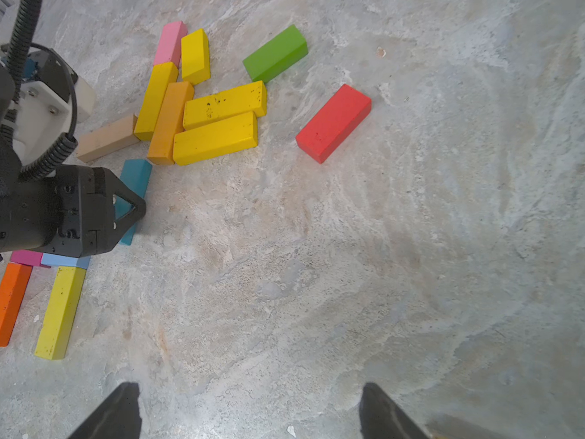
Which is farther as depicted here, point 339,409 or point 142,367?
point 142,367

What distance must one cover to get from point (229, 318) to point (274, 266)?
0.06m

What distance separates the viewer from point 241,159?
28.2 centimetres

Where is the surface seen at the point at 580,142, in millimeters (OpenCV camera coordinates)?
(183, -46, 225)

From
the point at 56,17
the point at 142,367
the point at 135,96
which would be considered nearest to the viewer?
the point at 142,367

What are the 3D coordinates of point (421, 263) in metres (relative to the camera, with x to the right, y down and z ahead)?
(0.088, 0.029, 0.221)

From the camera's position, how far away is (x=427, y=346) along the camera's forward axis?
0.20 meters

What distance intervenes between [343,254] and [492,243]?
0.09 meters

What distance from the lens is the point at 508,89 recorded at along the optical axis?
0.24m

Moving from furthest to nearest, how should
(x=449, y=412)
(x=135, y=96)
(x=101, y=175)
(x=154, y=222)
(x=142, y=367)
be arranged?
(x=135, y=96) > (x=154, y=222) > (x=142, y=367) > (x=101, y=175) > (x=449, y=412)

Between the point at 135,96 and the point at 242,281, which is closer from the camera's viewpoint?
the point at 242,281

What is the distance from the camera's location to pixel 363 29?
0.29 meters

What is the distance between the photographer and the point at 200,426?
21.5 centimetres

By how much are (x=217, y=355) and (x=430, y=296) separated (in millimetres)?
164

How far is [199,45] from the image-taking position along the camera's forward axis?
0.32 meters

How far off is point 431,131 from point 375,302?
132 mm

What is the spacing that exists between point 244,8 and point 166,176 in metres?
0.21

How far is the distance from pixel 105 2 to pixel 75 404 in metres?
0.54

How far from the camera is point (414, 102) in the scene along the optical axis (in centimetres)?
25.9

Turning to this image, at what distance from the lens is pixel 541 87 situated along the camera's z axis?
0.24 meters

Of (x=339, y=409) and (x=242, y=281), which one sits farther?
(x=242, y=281)

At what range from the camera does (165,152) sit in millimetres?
289

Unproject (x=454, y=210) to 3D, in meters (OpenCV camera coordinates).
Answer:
(0.111, -0.005, 0.227)
